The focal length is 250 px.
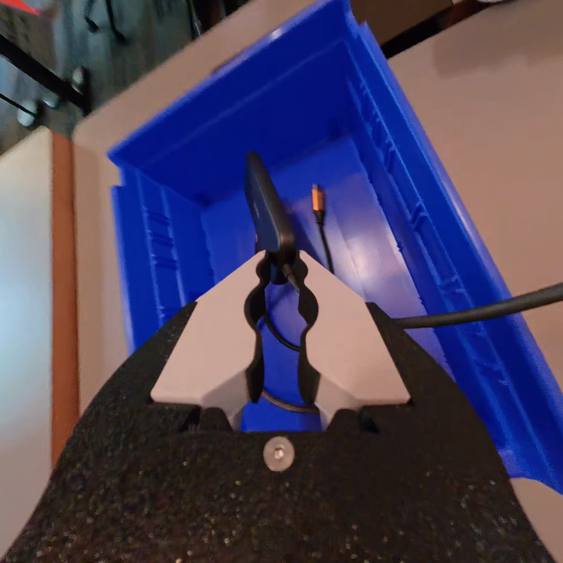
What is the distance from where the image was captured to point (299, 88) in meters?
0.200

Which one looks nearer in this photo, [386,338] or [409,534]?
[409,534]

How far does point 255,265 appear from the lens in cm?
11.8

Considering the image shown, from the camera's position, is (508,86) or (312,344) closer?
(312,344)

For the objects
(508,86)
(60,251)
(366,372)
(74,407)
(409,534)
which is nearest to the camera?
(409,534)

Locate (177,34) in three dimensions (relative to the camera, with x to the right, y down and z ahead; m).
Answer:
(-0.613, -1.465, 1.487)

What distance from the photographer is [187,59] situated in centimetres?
34.9

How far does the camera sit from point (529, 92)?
199 millimetres

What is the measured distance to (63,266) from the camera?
0.367 meters

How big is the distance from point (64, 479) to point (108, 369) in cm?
33.4

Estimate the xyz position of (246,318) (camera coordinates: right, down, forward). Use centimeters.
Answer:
(-1.2, 1.3, 8.9)

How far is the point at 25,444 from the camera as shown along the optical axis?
1.059 feet

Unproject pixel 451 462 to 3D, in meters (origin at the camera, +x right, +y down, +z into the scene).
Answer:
(0.035, 0.037, 0.053)

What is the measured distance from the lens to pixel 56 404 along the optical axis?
12.54 inches

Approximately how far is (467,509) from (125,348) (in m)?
0.359

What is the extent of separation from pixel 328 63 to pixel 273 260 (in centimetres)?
16.1

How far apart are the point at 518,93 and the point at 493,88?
18 mm

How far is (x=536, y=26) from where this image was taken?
0.203 m

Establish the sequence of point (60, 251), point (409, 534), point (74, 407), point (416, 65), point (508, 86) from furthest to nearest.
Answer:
1. point (60, 251)
2. point (74, 407)
3. point (416, 65)
4. point (508, 86)
5. point (409, 534)

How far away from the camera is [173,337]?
81mm

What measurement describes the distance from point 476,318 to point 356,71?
17.8 cm

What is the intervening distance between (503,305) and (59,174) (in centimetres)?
55.5
